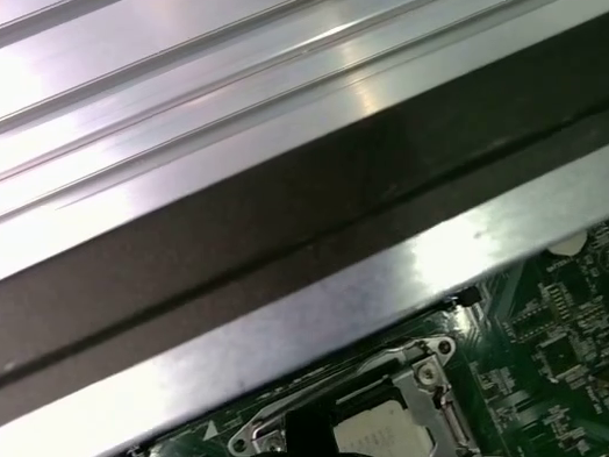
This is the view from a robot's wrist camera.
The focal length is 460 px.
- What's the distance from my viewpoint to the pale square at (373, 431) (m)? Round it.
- 0.18 meters
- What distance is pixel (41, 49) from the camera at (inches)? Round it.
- 8 inches
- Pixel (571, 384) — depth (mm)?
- 202 millimeters
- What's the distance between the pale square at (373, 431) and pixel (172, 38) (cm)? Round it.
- 19 centimeters
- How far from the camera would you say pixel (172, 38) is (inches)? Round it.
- 8 inches
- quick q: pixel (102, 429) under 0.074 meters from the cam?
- Yes
